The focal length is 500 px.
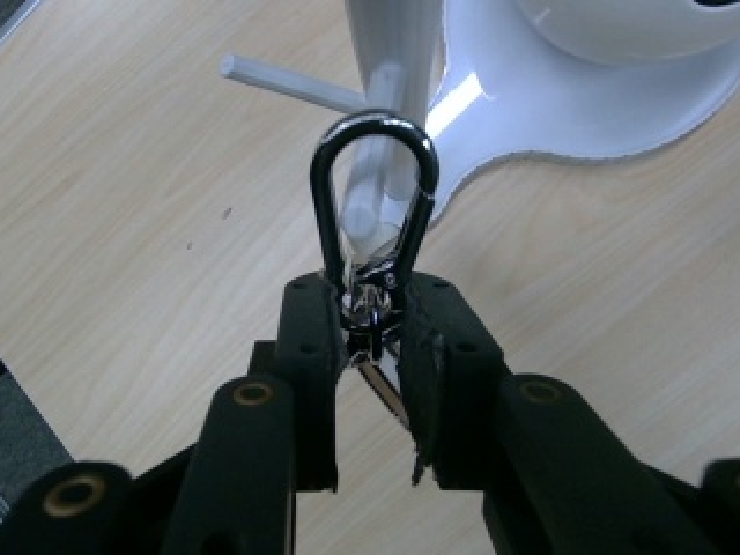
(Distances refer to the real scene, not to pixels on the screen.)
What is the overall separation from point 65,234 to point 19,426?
43.62 inches

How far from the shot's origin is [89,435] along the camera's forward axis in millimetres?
334

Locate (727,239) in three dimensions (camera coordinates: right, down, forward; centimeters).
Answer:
(20.2, -2.2, 30.1)

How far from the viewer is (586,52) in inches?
10.27

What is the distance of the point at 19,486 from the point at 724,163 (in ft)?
4.803

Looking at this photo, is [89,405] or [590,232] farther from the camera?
[89,405]

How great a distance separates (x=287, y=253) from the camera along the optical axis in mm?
321

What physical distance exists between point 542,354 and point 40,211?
0.350 metres

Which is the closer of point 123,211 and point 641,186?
point 641,186

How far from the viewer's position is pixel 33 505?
51 millimetres

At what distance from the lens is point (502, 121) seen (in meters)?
0.300

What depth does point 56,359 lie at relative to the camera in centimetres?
33.5

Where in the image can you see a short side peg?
(283,77)

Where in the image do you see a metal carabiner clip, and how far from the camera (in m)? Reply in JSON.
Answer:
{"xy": [375, 119], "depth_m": 0.081}

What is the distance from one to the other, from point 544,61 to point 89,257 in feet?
1.043

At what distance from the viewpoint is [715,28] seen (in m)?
0.232

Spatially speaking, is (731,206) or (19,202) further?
(19,202)

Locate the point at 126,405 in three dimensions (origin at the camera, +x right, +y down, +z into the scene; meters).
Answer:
(-0.167, 0.088, 0.330)

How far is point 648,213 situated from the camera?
1.000ft
